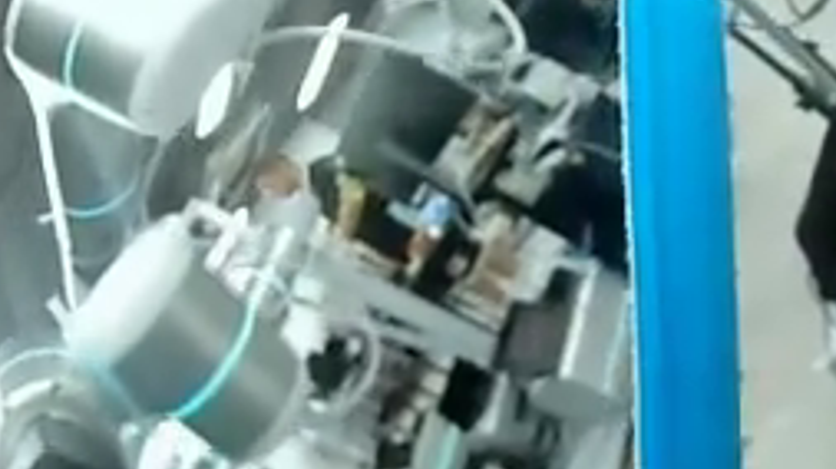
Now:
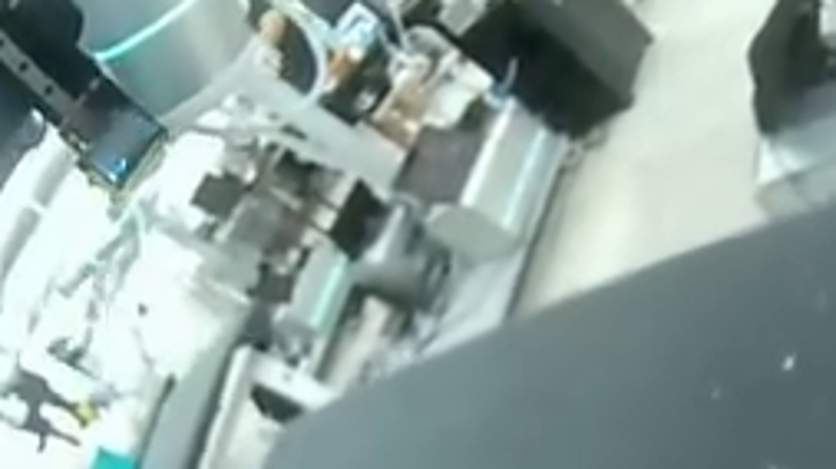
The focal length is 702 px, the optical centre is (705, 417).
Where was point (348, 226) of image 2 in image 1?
[456, 399]
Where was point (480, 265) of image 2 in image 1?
[589, 430]
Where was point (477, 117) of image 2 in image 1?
[562, 285]
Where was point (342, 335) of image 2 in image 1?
out of view
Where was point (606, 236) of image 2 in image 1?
hidden
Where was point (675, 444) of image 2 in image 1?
out of view
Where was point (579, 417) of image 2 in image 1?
out of view
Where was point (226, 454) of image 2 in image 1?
out of view
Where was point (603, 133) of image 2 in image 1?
hidden
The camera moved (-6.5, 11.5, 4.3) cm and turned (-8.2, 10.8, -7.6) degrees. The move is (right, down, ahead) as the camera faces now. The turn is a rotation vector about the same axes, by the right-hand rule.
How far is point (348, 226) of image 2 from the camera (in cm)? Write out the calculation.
In image 1: (456, 399)
Lens distortion: too large to triangulate
Depth ≈ 209.6 cm
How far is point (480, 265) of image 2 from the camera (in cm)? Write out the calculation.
In image 1: (589, 430)
Lens distortion: too large to triangulate
Depth ≈ 198.6 cm
